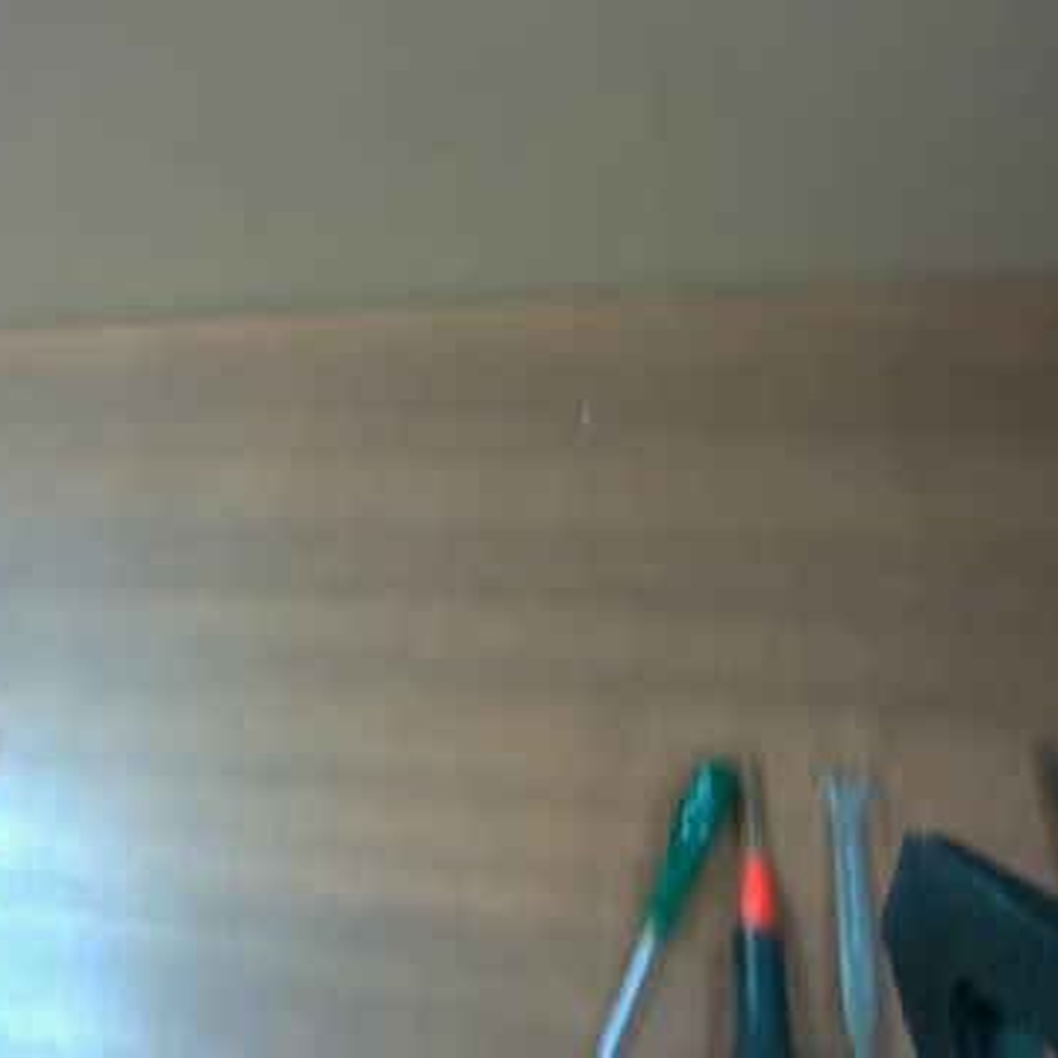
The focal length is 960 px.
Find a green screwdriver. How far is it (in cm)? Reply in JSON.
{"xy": [709, 797], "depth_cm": 37.1}
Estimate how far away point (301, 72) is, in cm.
51.6
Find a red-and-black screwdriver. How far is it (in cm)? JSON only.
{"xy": [762, 994], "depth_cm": 32.3}
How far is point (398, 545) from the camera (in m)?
0.498
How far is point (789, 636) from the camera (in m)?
0.424
